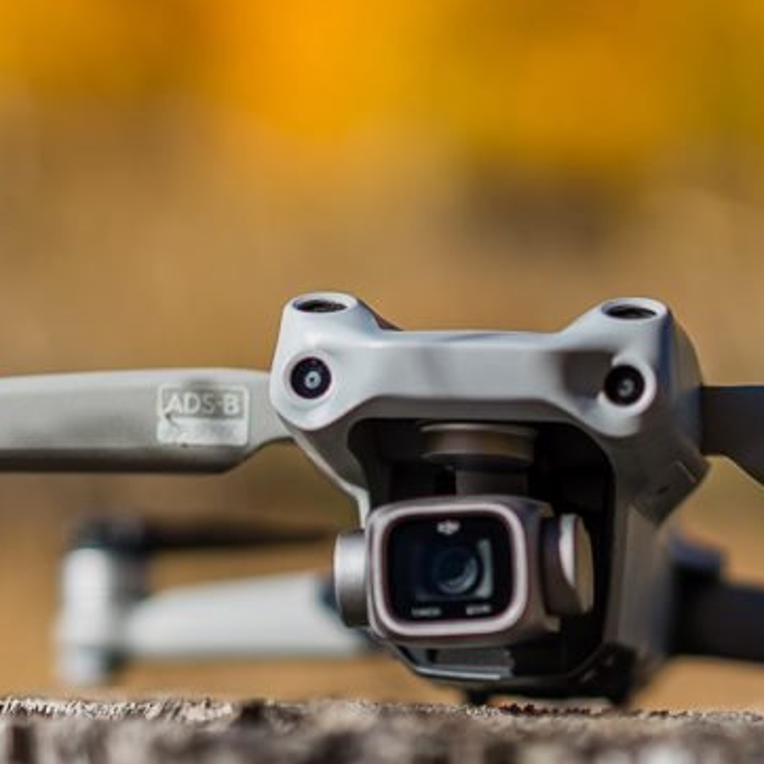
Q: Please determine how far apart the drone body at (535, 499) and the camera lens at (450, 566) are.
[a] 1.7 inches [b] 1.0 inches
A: b
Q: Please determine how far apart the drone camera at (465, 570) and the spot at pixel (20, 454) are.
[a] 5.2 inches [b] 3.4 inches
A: b
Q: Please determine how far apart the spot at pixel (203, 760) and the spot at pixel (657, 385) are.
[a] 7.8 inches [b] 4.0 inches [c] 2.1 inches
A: b
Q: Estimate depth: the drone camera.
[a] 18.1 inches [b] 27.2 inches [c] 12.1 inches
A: a
